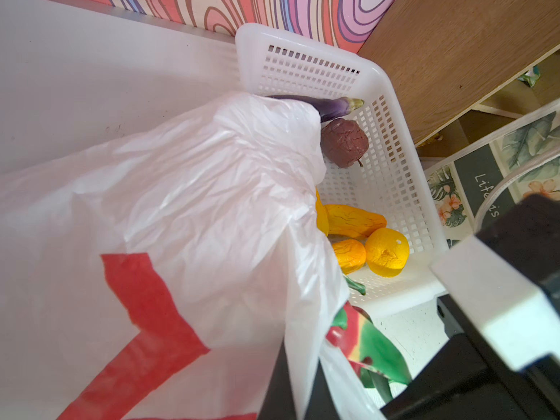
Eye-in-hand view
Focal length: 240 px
I want to know how far the point at [404, 59] is from the camera. Report lengths in centimeters.
Maybe 45.0 cm.
Which has the lower depth value, the point at [352, 191] or the point at [48, 143]?
The point at [48, 143] is in front.
Where along the depth axis is the point at [477, 204], counting from the camera (centimeters)?
Looks like 39.9 cm.
How much distance separates the camera from the point at [390, 204] (centimeters)?
About 38.5 cm.
How far into the scene is the point at [50, 115], counting from the camera (centimeters)?
Around 29.5 cm.
How far into the scene is the point at [541, 57], counting from the camera (centimeters)?
Looks like 28.2 cm.
